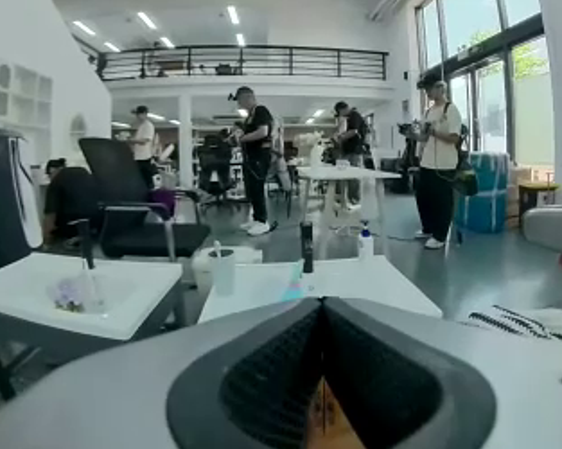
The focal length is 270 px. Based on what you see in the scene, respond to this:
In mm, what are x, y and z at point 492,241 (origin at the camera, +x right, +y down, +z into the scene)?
(2104, 262, 2287)

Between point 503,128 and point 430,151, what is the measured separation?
225.1 centimetres

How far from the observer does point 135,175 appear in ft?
5.138

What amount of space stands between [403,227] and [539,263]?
5.050 feet

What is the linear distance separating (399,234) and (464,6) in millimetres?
4327

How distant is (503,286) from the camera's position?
1.529 m

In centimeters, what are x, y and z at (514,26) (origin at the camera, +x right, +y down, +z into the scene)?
(315.8, -255.4, 221.3)

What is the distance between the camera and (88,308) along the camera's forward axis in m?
0.728

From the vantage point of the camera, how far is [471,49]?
315.9cm

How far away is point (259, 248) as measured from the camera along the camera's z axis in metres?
2.548

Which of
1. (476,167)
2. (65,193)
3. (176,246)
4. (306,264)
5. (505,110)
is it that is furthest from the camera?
(505,110)

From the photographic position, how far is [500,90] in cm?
293.6

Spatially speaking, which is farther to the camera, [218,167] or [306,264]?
[218,167]

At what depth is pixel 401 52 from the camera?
496.5 centimetres

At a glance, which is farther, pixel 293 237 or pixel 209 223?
pixel 209 223

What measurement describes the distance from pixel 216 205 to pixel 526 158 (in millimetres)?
4663

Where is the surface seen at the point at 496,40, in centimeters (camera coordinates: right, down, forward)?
(314.1, -256.5, 260.4)

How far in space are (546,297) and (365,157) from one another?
9.120 ft

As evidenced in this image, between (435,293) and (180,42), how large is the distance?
7303 millimetres

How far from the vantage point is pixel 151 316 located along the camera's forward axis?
724 mm

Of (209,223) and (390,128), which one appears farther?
(390,128)

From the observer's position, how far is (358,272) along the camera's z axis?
920 mm

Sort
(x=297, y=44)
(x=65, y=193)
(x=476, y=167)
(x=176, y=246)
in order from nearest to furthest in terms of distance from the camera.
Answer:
(x=176, y=246) → (x=65, y=193) → (x=476, y=167) → (x=297, y=44)
